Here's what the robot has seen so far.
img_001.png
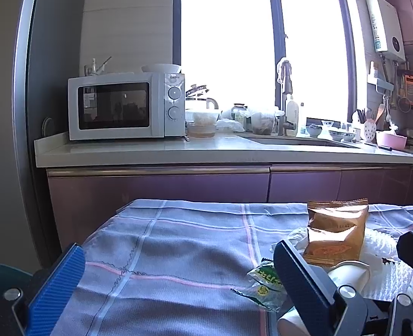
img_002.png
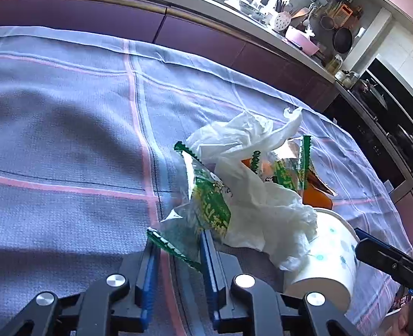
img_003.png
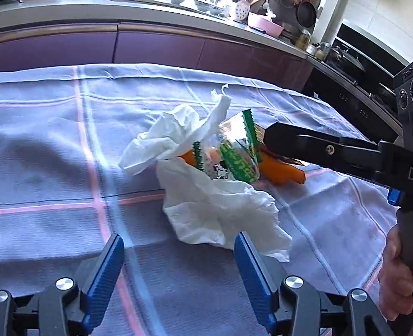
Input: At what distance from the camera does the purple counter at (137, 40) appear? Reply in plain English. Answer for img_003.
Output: Roughly 57.4 centimeters from the viewpoint.
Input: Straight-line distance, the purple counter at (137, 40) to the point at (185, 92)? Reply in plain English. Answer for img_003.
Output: ~37.1 centimeters
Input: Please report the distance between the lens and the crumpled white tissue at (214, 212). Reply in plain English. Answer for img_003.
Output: 16.9 centimeters from the camera.
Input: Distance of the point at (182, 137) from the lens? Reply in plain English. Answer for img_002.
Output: About 20.9 centimeters from the camera.
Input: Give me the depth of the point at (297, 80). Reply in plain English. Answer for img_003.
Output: Estimated at 150.8 centimeters.
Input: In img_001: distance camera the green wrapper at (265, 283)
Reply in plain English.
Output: Its depth is about 23.0 centimeters.
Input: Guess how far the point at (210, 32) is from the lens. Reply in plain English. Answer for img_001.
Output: Roughly 127.3 centimeters from the viewpoint.
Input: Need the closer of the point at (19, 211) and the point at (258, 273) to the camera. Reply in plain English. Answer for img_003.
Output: The point at (258, 273) is nearer.
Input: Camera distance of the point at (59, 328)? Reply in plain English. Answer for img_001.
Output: Approximately 15.5 centimeters.
